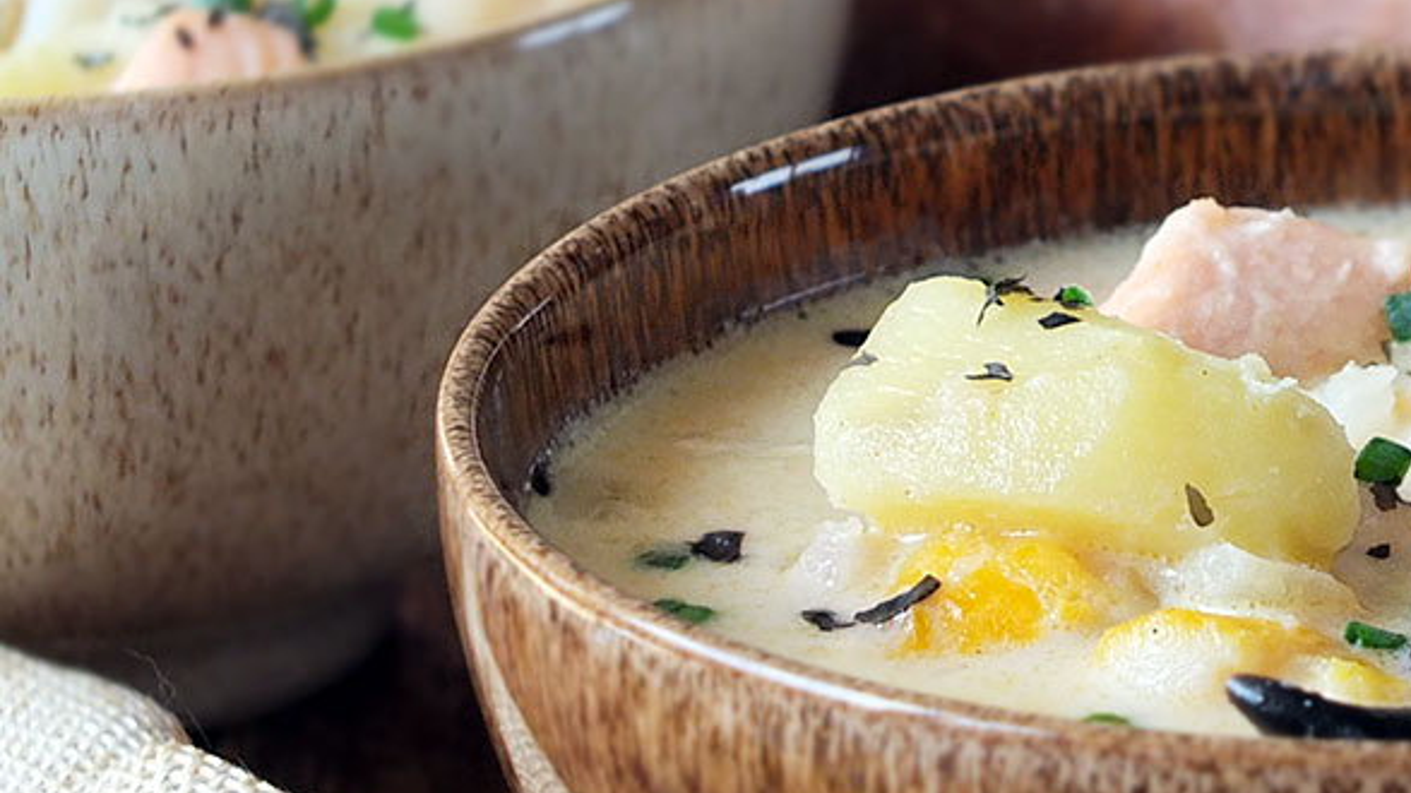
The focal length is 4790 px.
[INFO] greater camera distance (the surface at x=1, y=585, the salmon piece located at x=1263, y=287): The surface at x=1, y=585
[INFO] sensor-to-potato chunk located at x=1078, y=433 distance: 334 millimetres
[INFO] camera-to-surface at x=674, y=491 distance: 358 millimetres
[INFO] depth of the surface at x=784, y=200: 384 millimetres
[INFO] the surface at x=753, y=717 depth: 302 millimetres
[INFO] range the salmon piece located at x=1263, y=287 to the potato chunk located at x=1078, y=433: 39 millimetres
